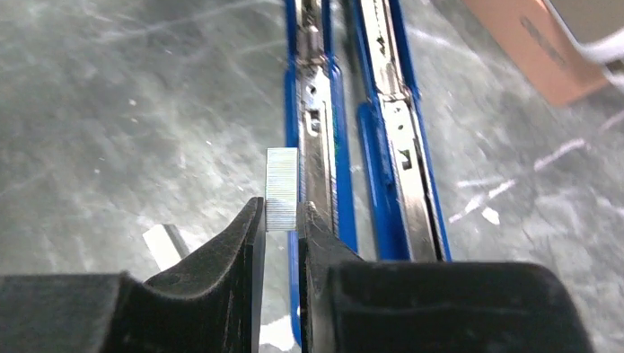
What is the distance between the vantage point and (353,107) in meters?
0.216

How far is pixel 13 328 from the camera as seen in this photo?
0.102ft

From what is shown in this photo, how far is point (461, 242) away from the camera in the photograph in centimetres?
20.4

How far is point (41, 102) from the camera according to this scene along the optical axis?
226mm

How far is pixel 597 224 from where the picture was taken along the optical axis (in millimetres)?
202

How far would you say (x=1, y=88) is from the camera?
229 mm

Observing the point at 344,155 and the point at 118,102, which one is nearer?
the point at 344,155

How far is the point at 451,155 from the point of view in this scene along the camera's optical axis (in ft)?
0.688

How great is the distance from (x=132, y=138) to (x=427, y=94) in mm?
169

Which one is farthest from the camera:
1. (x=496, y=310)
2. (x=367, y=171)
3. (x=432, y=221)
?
(x=367, y=171)

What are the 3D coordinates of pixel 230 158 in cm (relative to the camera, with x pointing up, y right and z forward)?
(1.0, -4.6, 21.6)

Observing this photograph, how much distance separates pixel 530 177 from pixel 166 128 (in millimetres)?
200

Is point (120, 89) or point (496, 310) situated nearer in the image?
point (496, 310)

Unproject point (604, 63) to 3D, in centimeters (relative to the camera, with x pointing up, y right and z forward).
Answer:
(4.4, 11.4, 15.3)

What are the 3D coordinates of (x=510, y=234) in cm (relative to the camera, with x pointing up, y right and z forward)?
(-3.0, 10.1, 20.3)

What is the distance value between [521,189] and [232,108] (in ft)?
0.529

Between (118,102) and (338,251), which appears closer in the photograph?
(338,251)

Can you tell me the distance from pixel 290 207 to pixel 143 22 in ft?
0.521

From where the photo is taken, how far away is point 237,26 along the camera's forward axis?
22.6 centimetres

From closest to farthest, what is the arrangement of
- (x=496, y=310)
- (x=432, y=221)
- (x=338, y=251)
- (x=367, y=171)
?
1. (x=496, y=310)
2. (x=338, y=251)
3. (x=432, y=221)
4. (x=367, y=171)

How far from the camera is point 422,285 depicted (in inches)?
1.34

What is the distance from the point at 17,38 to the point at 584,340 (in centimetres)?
30.5

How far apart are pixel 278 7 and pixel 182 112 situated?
8.4cm
